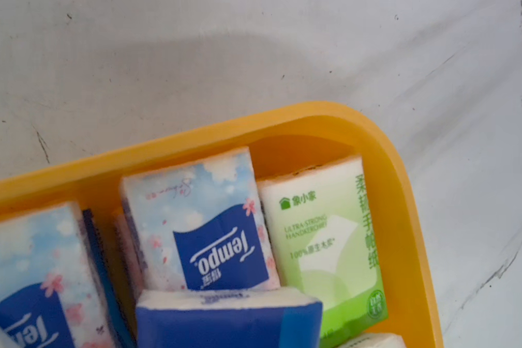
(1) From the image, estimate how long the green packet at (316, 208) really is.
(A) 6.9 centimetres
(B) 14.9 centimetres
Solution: (A) 6.9 centimetres
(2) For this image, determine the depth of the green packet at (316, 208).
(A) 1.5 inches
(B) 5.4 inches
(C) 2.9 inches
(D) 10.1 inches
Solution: (B) 5.4 inches
